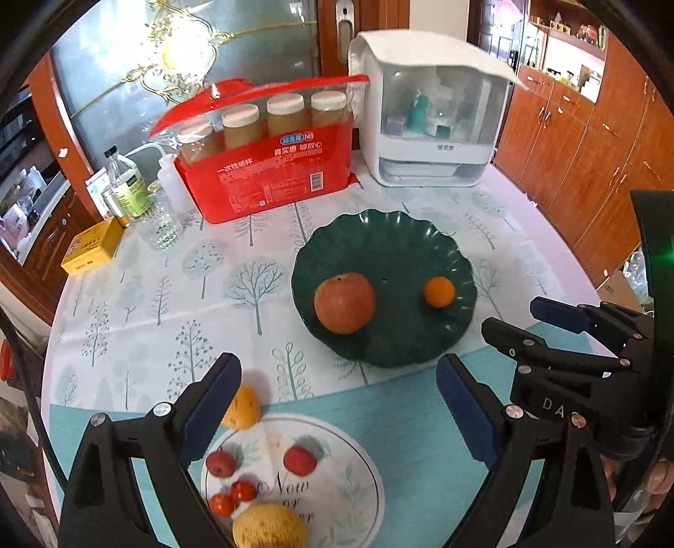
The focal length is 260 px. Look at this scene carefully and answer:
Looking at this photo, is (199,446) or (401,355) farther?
(401,355)

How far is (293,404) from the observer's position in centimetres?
25.9

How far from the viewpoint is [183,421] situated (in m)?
0.064

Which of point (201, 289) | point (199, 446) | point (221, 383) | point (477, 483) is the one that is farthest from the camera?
point (201, 289)

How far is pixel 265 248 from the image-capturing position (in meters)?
0.384

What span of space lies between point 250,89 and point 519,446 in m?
0.422

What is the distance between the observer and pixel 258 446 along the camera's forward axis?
0.758 feet

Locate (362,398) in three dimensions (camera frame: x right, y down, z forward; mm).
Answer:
(29, 121, 261)

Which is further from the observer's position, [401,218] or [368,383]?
[401,218]

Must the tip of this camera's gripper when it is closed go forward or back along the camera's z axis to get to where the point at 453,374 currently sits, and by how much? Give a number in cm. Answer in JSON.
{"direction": "back", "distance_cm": 3.5}

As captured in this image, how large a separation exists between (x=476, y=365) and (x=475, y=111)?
410 millimetres

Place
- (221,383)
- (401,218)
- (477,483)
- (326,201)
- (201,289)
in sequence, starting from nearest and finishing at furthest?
(221,383) < (477,483) < (201,289) < (401,218) < (326,201)

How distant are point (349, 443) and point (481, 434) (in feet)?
0.670

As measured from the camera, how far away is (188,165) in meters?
0.297

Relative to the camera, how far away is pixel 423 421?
0.241 metres

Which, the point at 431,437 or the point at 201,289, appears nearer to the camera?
the point at 431,437

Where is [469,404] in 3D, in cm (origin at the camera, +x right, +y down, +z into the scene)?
(4.9, 4.3, 7.8)

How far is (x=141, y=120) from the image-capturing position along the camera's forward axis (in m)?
0.359

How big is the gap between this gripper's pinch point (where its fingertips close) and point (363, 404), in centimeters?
15.9

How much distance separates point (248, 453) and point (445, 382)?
0.234m

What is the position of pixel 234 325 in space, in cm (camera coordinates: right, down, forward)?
(-13.0, 5.2, 31.3)

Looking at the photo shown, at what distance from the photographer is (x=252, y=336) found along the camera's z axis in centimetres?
30.5

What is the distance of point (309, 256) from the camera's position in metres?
0.341

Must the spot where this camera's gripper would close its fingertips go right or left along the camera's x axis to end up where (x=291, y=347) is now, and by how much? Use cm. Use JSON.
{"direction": "left", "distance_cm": 5.1}

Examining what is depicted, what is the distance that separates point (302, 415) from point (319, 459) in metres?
0.053

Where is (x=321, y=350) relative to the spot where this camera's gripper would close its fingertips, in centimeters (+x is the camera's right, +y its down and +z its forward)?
(-1.6, 4.1, 16.2)

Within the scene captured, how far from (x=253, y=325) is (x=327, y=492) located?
0.217 m
